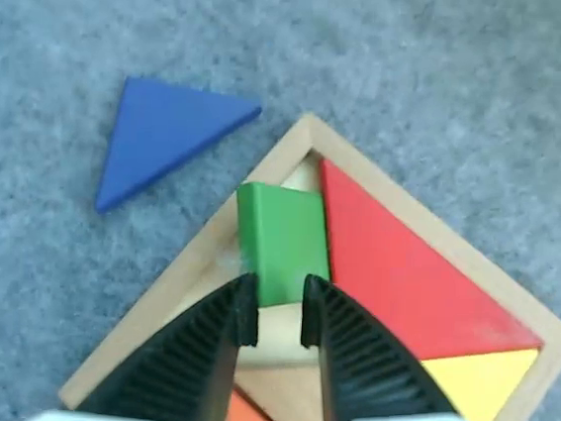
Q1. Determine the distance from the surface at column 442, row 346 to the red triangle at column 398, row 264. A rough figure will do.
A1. Close to 3 centimeters.

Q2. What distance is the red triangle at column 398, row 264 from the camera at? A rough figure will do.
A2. It's roughly 15 centimeters from the lens.

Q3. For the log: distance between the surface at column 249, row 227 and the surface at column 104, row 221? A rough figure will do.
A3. 6 centimeters

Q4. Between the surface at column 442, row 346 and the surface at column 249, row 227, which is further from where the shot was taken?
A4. The surface at column 442, row 346 is the more distant one.

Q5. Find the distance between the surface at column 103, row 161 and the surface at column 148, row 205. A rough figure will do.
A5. Approximately 2 centimeters.

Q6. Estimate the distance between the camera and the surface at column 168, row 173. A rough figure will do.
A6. I'd say 16 centimeters.

